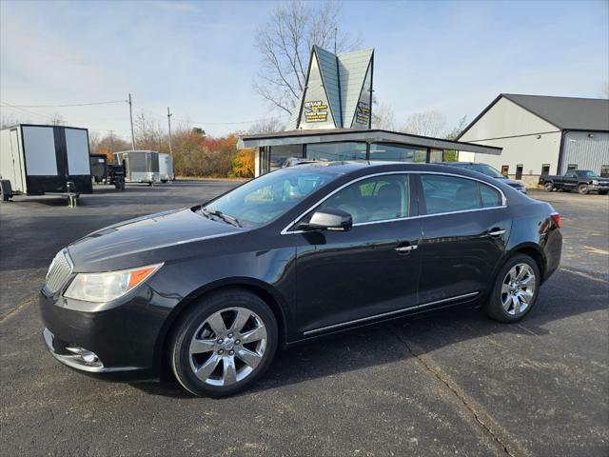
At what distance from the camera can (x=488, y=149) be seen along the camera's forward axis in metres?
20.8

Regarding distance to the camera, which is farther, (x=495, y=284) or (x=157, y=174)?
(x=157, y=174)

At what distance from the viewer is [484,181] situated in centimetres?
397

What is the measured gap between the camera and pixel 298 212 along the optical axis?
296 centimetres

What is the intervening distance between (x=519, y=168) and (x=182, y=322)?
4363 cm

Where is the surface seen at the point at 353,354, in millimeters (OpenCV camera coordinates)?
(424, 1092, 3334)

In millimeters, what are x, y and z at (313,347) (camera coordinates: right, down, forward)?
(81, 1074, 3461)

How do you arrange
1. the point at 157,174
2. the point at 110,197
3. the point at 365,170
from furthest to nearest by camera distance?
the point at 157,174, the point at 110,197, the point at 365,170

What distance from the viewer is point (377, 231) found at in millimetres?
3189

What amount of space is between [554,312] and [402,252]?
2.44 meters

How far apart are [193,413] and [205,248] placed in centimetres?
108

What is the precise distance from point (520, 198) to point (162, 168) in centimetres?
3429

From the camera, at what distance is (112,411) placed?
2527 millimetres

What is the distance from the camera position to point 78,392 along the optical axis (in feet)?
8.95

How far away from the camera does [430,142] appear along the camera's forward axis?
18.1 m

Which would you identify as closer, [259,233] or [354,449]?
[354,449]

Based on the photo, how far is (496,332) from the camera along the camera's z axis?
3.84m

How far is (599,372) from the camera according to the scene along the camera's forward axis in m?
3.16

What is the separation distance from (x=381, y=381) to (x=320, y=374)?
47 cm

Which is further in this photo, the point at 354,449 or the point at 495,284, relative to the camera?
the point at 495,284

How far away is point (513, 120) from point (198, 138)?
39074 millimetres

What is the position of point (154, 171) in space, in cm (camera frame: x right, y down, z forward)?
(-1280, -483, 3288)

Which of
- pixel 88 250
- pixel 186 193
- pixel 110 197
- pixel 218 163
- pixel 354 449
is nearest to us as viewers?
pixel 354 449
